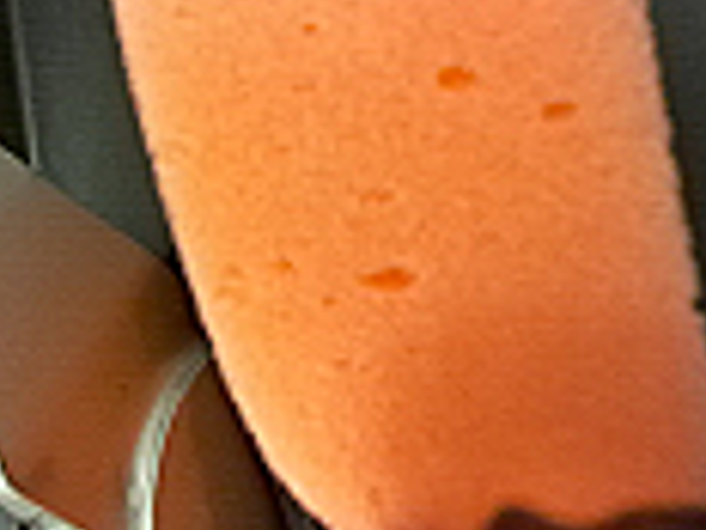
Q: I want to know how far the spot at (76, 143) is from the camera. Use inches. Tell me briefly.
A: Looking through the camera, the spot at (76, 143) is about 11.4 inches away.
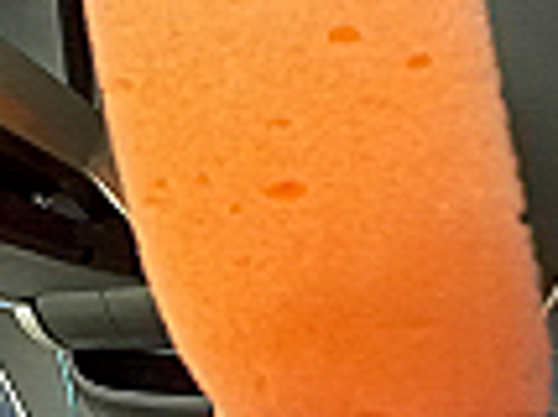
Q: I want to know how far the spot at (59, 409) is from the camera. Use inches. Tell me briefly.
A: Looking through the camera, the spot at (59, 409) is about 16.3 inches away.
